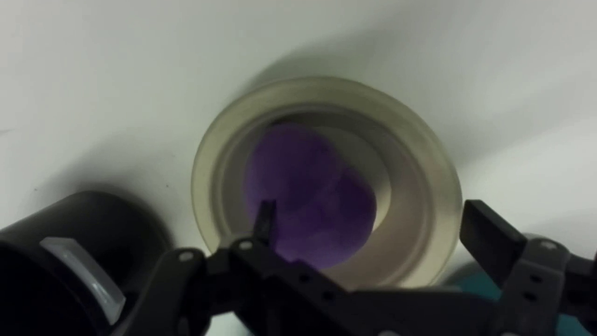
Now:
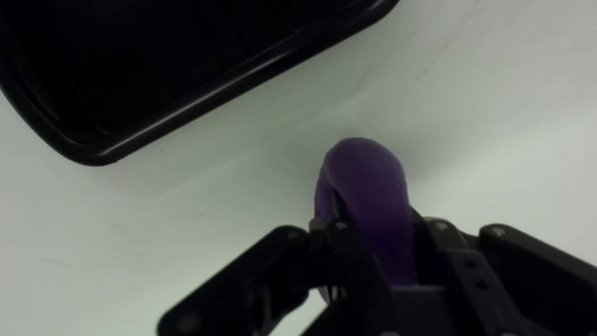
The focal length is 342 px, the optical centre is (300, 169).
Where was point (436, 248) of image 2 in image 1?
on the gripper
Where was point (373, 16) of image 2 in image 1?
out of view
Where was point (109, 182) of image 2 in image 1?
out of view
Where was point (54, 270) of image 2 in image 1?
out of view
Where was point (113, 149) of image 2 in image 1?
out of view
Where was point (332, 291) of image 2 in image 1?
on the gripper
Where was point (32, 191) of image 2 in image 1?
out of view
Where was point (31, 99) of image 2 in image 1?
out of view
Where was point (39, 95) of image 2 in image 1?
out of view
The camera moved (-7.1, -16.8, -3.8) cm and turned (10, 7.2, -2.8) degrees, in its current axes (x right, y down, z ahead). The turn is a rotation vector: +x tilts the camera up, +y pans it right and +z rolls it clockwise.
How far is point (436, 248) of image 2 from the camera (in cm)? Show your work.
In image 1: it moves with the camera, so can't triangulate
Estimated depth ≈ 10.8 cm
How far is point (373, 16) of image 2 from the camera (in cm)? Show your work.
In image 1: out of view, so can't triangulate
Estimated depth ≈ 17.5 cm
